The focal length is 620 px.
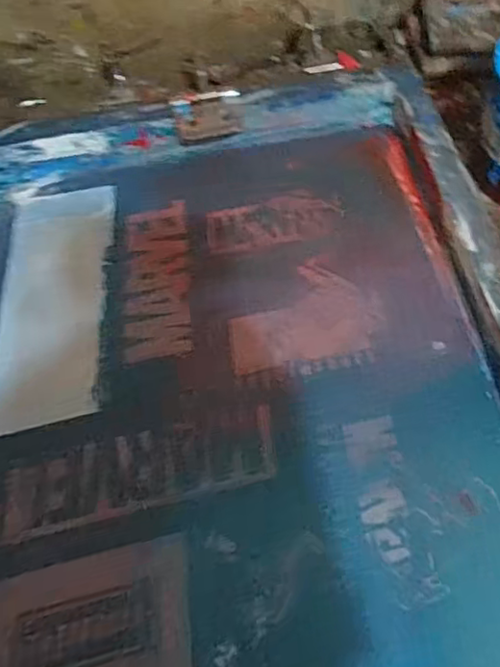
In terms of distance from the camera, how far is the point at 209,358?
0.49 meters

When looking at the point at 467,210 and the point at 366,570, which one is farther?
the point at 467,210

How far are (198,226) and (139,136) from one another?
0.377 feet

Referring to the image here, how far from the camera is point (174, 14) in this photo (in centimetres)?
65.1

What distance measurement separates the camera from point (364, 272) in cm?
50.9

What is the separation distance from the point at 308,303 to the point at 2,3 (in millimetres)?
434

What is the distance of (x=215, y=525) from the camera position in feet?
1.42

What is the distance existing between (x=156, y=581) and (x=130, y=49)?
0.53 metres

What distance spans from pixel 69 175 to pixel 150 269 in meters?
0.15

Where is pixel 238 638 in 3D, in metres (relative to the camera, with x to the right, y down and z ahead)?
(0.001, 0.166, 0.398)

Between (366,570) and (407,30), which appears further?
(407,30)

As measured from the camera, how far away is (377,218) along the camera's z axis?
1.747 feet

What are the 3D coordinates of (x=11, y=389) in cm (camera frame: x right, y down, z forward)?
(-16.1, 3.3, 50.8)

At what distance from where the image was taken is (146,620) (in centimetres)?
41.4

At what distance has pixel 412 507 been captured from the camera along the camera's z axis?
16.39 inches

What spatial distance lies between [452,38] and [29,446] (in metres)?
0.52

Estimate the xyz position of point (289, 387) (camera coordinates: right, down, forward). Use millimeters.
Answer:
(34, 36, 471)

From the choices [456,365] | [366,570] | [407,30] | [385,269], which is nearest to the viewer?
[366,570]

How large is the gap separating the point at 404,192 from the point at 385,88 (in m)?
0.12

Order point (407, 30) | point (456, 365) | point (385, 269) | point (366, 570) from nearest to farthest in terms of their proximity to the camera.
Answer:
point (366, 570)
point (456, 365)
point (385, 269)
point (407, 30)

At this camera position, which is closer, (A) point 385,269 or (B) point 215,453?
(B) point 215,453

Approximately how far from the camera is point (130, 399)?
491 millimetres

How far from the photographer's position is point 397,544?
1.339ft
